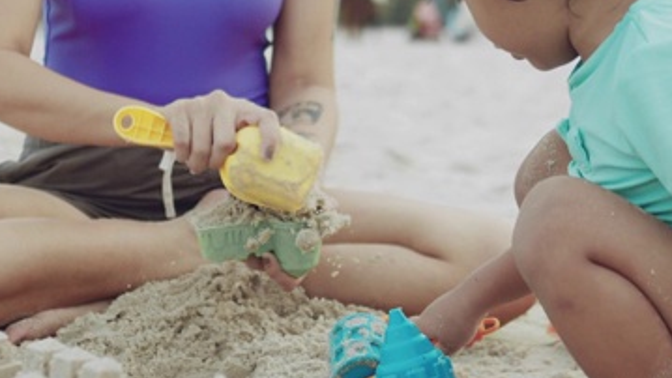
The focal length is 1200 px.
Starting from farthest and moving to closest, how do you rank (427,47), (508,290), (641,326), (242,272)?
(427,47) → (242,272) → (508,290) → (641,326)

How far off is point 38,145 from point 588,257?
1469 millimetres

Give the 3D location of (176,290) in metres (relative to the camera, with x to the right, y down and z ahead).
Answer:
(-0.31, 0.20, 2.36)

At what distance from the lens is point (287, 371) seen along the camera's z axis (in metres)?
2.09

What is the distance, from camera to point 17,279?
2.32 meters

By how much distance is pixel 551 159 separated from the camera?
6.62ft

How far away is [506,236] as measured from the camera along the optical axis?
8.93ft

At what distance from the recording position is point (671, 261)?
1594mm

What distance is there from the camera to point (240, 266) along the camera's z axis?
2.35 meters

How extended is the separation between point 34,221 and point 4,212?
76mm

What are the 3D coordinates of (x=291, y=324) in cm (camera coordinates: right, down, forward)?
(-9, 26, 234)

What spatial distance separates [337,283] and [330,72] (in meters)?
0.50

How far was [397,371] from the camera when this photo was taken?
72.9 inches

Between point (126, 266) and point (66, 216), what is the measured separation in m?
0.18

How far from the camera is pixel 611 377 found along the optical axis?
64.0 inches

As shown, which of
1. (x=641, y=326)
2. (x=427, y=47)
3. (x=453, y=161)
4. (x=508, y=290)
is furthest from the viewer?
(x=427, y=47)

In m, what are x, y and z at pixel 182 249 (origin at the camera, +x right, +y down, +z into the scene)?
(-0.32, 0.13, 2.46)

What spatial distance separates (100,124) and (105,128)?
1 centimetres

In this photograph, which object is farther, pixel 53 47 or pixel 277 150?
pixel 53 47

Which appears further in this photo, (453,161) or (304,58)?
(453,161)

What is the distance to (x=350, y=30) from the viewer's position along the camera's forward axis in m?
16.6

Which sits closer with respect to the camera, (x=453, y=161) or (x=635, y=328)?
(x=635, y=328)

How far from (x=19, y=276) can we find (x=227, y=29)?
2.28ft
